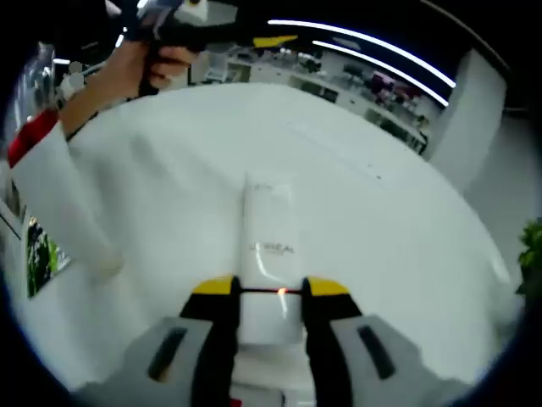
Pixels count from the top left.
Where along the depth axis is the white skincare tube seen at x=271, y=229, counting from the camera? Answer: 13 cm
How far is the white table seen at x=381, y=220 from me, looking through this camera? Answer: 20 cm
What's the length of the vector from the point at x=366, y=226 to the white table seen at x=381, y=220? Answer: 4 cm
